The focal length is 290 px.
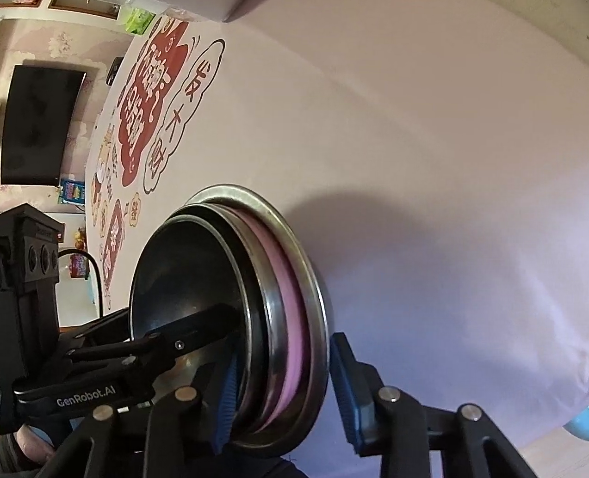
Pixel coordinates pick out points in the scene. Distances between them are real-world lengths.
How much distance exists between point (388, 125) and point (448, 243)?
0.218 ft

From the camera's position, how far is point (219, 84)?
0.241m

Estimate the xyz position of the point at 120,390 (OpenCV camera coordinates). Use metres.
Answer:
(-0.073, 0.061, 0.088)

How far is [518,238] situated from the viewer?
91 mm

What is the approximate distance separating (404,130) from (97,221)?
2.425 ft

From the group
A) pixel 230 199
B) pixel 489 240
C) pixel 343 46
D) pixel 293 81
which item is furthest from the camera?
pixel 293 81

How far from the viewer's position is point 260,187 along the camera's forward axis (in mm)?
193

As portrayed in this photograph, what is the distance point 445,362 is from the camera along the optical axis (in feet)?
0.353

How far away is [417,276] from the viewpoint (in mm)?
121

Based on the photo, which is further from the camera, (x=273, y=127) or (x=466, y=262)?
(x=273, y=127)

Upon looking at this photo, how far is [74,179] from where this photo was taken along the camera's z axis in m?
2.001

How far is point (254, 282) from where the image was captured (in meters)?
0.097

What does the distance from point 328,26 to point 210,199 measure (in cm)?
14.9

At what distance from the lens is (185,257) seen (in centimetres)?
14.1

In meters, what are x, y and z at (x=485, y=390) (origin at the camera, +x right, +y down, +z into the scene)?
(0.087, 0.065, 0.092)

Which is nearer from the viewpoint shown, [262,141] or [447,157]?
[447,157]

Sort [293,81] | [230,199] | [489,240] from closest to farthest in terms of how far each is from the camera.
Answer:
[489,240]
[230,199]
[293,81]

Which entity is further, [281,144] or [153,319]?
[281,144]

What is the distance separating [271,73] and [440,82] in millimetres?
128

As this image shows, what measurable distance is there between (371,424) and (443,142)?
119mm

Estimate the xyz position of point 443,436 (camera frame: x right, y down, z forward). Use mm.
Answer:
(41, 52, 55)

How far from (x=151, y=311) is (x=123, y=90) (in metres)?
0.702

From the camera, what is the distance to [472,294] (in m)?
0.103
